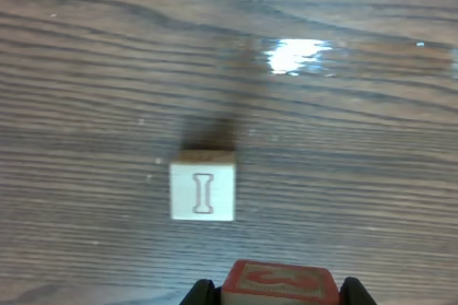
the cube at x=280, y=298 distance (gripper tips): 15 millimeters
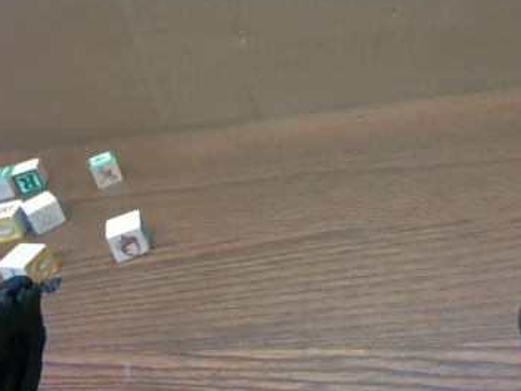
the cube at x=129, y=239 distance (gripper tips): 361 millimeters
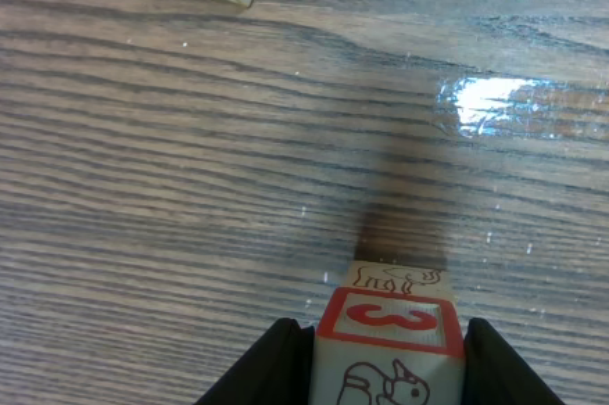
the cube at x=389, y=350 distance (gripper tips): 12 millimeters
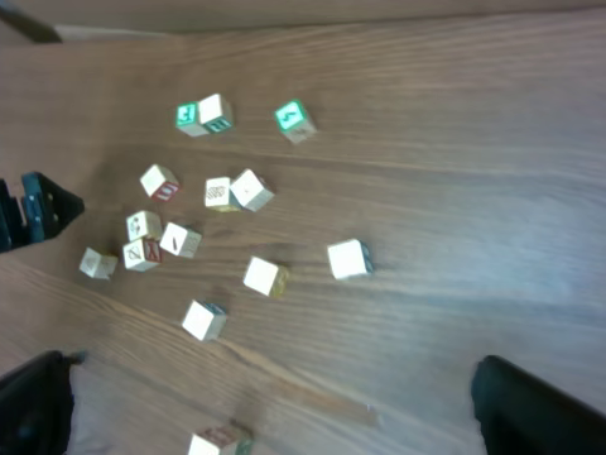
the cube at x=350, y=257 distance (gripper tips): 281 millimeters
